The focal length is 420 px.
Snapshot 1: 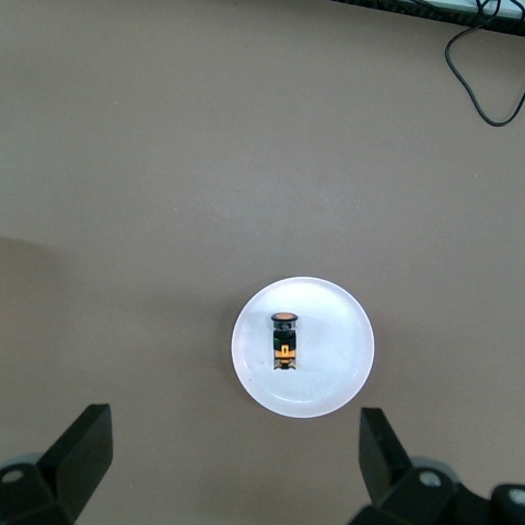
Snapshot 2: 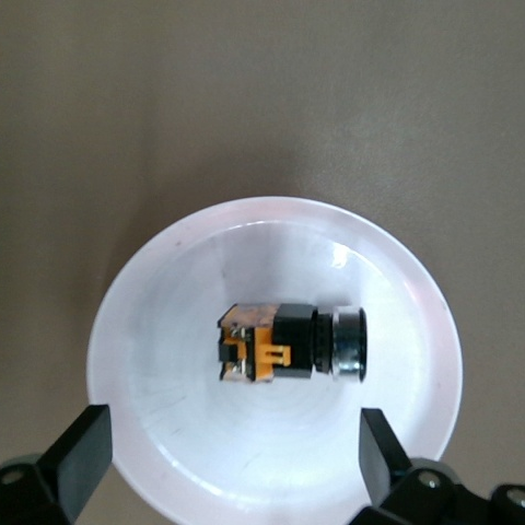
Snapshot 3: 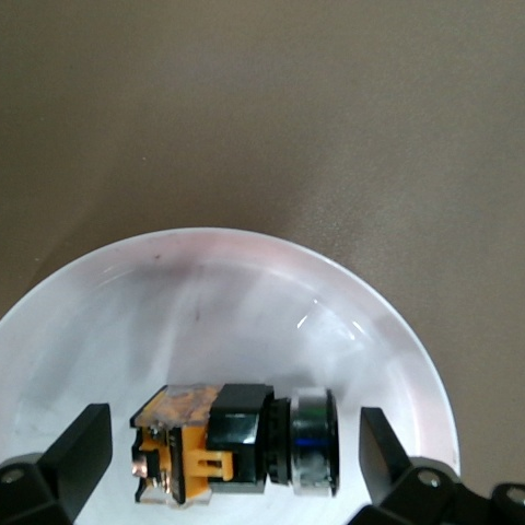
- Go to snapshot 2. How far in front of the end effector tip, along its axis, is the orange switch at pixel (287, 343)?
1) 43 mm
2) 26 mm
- 2)
